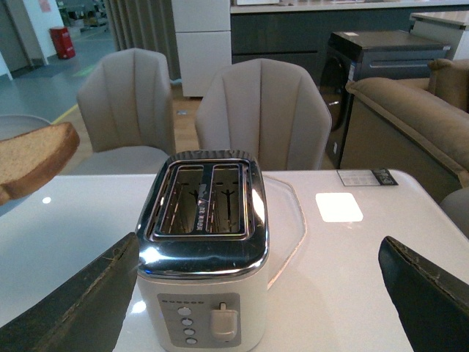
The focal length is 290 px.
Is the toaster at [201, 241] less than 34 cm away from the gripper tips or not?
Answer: yep
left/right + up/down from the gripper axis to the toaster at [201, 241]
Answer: left by 4.3 cm and down by 13.9 cm
